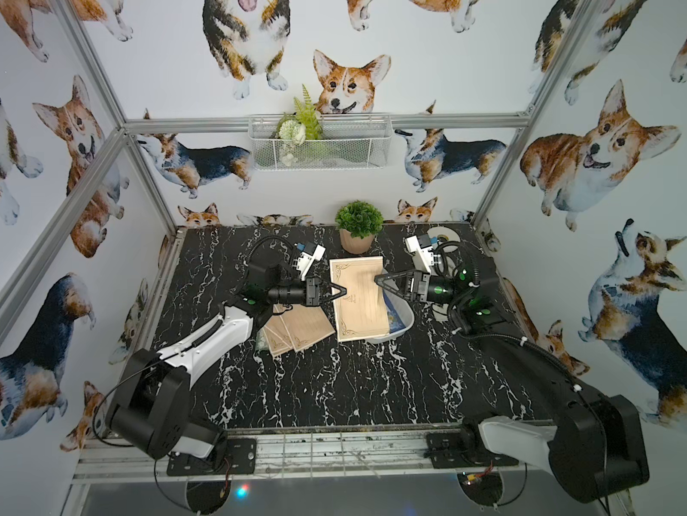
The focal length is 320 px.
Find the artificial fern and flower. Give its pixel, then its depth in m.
(293, 130), 0.837 m
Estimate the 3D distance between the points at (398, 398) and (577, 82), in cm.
92.2
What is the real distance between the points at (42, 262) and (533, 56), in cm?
124.7
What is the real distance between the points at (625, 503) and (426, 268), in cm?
67.5
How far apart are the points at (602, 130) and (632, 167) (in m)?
0.12
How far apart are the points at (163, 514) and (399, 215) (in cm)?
112.3
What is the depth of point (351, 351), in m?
0.92
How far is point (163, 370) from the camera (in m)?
0.47
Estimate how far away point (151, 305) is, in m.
1.07
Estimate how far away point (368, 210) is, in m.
1.04
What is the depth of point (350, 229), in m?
1.03
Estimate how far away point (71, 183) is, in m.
0.74
